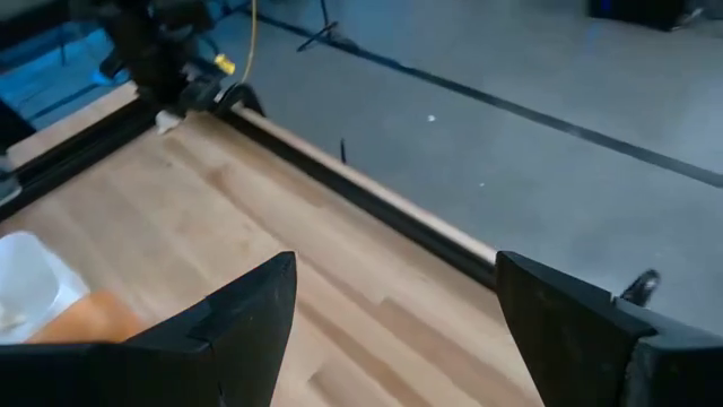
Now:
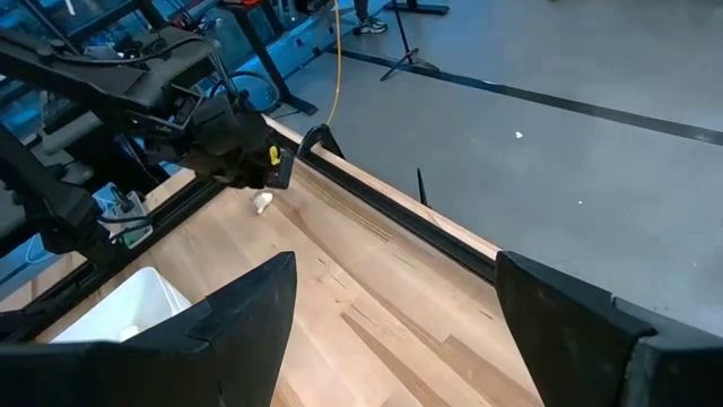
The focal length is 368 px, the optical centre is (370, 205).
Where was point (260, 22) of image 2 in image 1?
out of view
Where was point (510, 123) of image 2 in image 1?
[422, 106]
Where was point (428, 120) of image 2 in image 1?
[346, 96]
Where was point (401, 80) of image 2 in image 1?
[319, 53]
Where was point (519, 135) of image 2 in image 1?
[431, 118]
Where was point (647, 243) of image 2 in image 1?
[534, 223]
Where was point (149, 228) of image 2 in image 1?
[17, 188]
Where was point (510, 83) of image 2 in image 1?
[425, 68]
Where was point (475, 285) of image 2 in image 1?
[412, 252]
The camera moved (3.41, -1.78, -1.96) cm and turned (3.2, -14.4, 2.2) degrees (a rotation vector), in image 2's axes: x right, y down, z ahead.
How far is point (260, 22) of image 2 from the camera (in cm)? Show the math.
Match in image 1: out of view, so can't triangulate
Depth by eye ~ 318.6 cm
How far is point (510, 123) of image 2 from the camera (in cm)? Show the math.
Match in image 1: (422, 106)
Lens distortion: small
Corrected for the turn = (422, 106) rotated by (-3.2, 14.4, -2.2) degrees = (517, 118)
Shift in x = 517 - 510 = 7 px, too small to triangulate
Depth by eye ~ 183.4 cm
